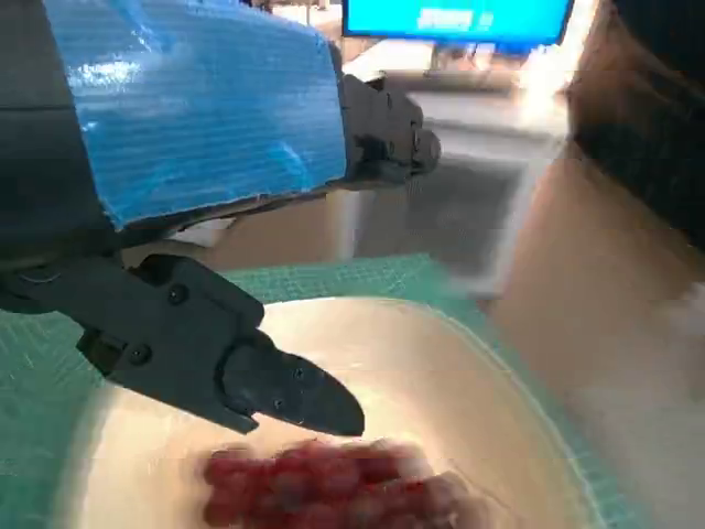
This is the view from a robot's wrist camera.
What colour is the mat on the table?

The mat is green.

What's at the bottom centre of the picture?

It's a cluster of small, round, dark red items, blurred by motion.

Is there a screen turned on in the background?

Yes, a screen is lit up in the background.

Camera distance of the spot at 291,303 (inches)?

12.1 inches

